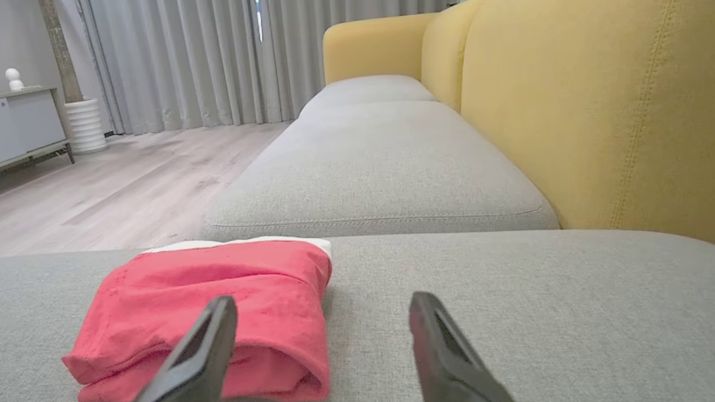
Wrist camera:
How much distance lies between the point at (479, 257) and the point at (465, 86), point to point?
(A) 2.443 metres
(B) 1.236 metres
B
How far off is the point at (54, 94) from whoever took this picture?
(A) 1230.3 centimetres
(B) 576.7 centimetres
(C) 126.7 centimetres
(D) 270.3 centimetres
D
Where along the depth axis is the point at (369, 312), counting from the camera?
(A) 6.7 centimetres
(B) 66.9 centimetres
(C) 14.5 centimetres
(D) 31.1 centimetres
D
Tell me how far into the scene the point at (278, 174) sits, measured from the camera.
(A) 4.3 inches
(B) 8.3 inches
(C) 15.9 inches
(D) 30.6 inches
D
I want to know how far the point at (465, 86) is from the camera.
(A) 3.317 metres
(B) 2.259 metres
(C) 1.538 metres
C
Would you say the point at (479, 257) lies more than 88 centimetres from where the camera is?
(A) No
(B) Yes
A
